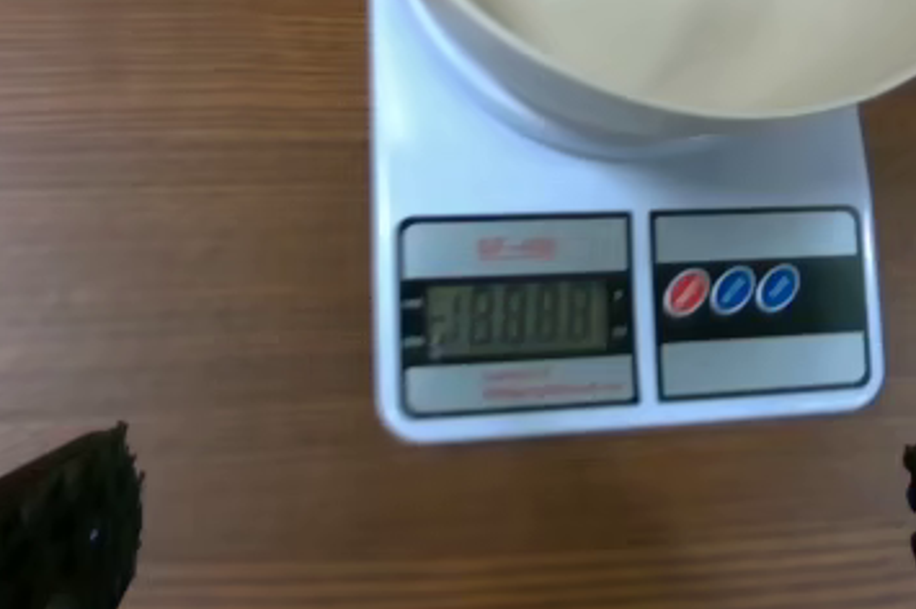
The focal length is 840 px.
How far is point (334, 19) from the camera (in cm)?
26.7
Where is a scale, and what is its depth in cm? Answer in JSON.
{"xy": [628, 282], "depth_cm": 24.3}
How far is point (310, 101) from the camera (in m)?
0.260
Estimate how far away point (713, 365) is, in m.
0.245
